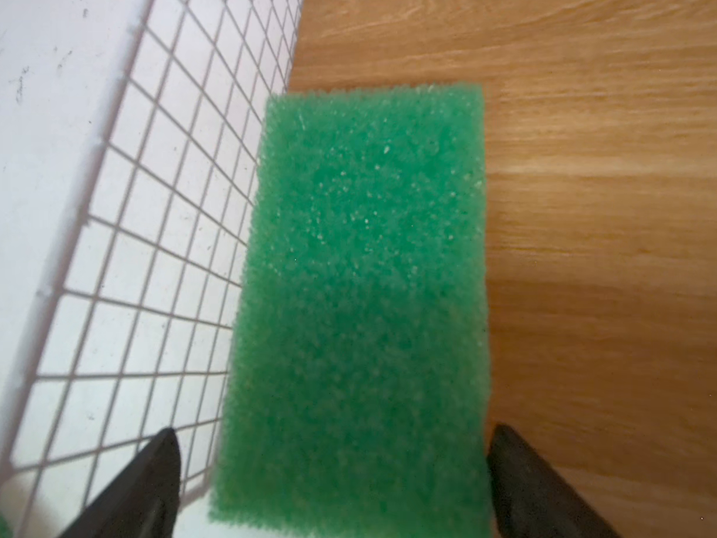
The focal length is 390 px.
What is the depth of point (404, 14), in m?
0.15
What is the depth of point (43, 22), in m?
0.23
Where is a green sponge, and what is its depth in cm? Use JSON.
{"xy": [352, 463], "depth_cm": 9.6}
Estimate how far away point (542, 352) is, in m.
0.11
